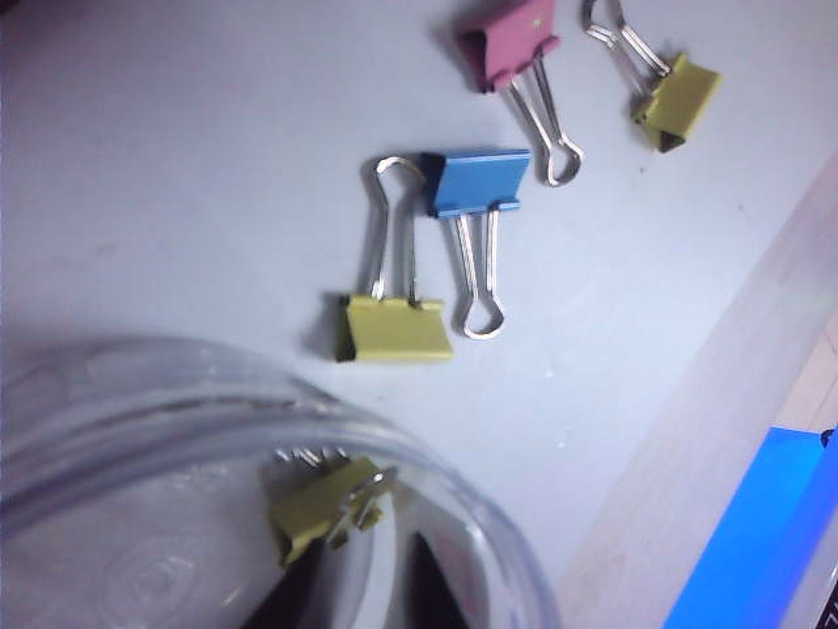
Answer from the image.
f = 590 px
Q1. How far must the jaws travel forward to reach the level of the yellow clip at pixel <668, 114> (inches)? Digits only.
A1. 4.8

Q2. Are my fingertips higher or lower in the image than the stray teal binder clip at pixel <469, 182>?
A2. lower

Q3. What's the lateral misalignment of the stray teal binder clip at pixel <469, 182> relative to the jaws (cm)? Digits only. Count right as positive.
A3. +1.8

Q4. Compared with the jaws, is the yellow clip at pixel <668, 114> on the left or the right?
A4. right

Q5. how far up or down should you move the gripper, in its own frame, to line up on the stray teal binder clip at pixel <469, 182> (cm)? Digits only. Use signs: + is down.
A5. -3.8

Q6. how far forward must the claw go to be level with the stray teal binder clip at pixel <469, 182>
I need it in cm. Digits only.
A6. 7.7

